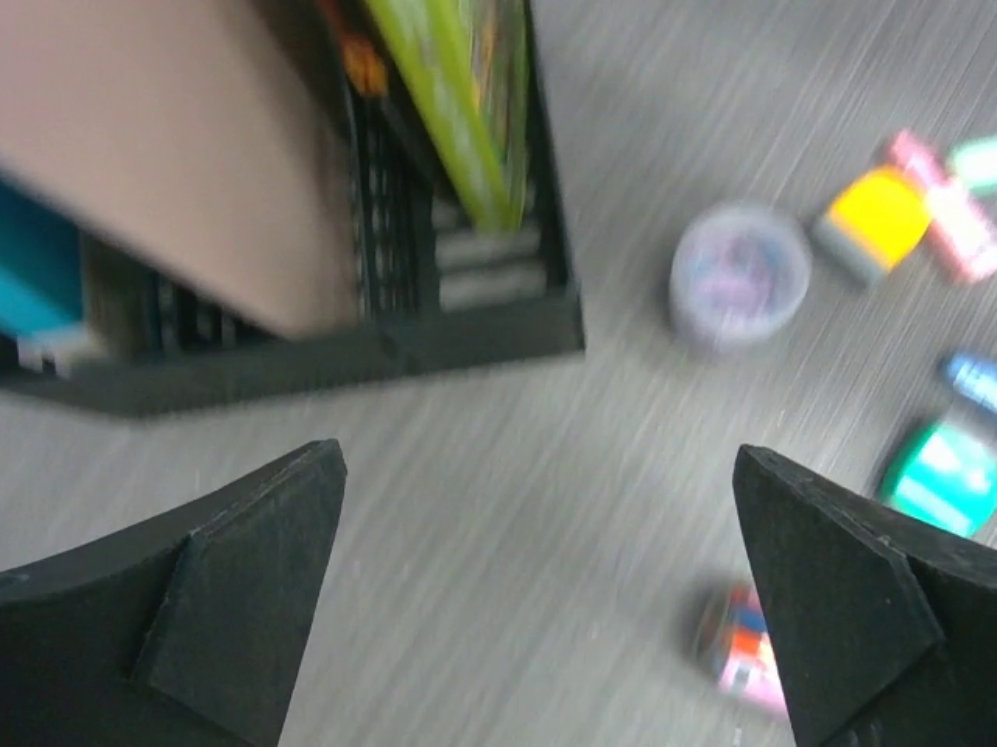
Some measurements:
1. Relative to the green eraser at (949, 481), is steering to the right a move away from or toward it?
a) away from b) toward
b
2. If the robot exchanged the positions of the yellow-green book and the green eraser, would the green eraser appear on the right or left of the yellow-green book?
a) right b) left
b
